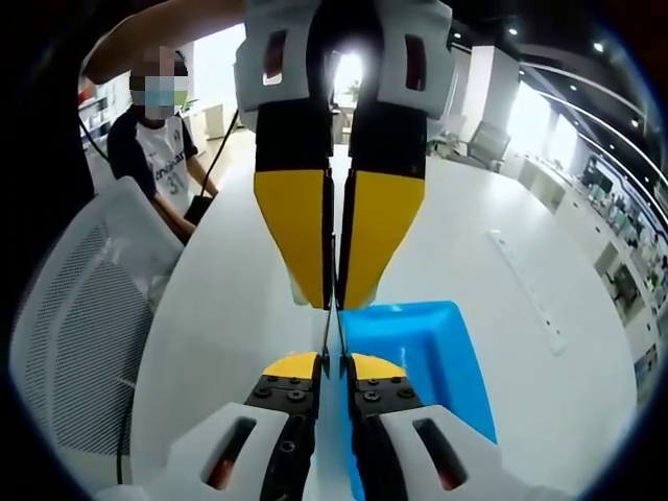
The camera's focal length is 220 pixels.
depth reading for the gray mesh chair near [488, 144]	177.1 cm
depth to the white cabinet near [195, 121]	236.0 cm
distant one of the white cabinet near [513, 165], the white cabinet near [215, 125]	The white cabinet near [215, 125]
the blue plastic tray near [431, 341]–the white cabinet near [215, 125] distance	422.8 cm
